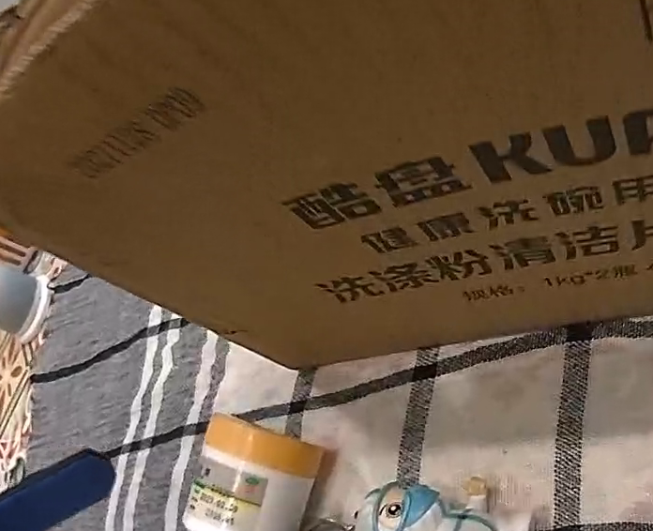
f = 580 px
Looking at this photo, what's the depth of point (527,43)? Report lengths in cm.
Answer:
Somewhere near 7.1 cm.
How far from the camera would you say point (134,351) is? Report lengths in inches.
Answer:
It's about 11.3 in away.
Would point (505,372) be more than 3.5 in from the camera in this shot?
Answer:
Yes.
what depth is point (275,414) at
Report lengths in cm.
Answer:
Maybe 21.5 cm.
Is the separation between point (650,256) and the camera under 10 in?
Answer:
Yes.
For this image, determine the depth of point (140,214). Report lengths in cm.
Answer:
About 11.8 cm.
